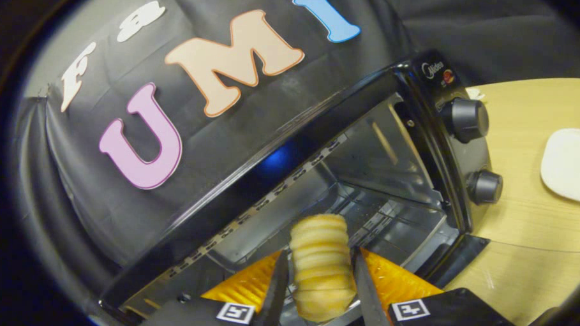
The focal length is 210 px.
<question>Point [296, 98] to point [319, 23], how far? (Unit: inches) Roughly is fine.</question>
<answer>About 14in.</answer>
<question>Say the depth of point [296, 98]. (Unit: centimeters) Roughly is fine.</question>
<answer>I'd say 61cm.</answer>
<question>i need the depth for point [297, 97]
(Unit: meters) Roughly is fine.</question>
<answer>Roughly 0.61m from the viewpoint.</answer>
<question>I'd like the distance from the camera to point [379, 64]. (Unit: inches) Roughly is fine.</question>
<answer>Its depth is about 26in.</answer>
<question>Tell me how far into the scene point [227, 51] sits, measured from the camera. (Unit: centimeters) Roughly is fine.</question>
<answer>It's about 54cm away.</answer>
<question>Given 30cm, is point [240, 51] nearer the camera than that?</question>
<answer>no</answer>
